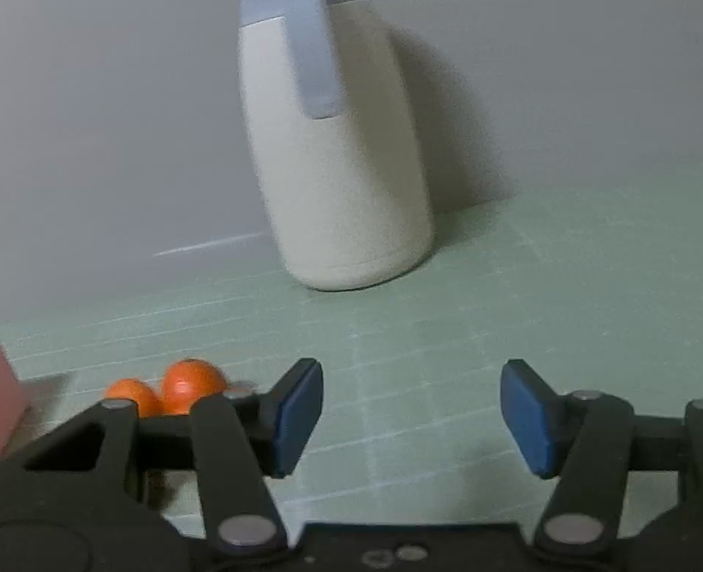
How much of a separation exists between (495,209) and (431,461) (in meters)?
0.306

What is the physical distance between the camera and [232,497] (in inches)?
2.68

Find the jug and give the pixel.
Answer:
(330, 122)

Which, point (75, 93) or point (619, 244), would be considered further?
point (75, 93)

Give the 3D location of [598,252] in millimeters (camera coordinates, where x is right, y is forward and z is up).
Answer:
(184, 385, 23)

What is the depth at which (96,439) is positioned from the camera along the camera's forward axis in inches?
3.40

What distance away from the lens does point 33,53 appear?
0.461 m

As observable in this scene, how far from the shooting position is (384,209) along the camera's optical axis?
1.313 feet

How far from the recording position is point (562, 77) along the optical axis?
18.91 inches

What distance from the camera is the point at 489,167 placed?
0.519 m

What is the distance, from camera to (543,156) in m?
0.514

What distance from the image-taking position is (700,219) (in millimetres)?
387

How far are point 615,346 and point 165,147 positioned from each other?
432mm

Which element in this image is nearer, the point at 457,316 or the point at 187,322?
the point at 457,316

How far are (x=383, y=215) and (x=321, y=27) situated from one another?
0.148m

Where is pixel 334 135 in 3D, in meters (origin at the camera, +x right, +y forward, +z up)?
(-0.013, 0.368, 0.101)

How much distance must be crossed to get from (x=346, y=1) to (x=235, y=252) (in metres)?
0.283

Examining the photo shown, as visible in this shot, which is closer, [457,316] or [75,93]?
[457,316]
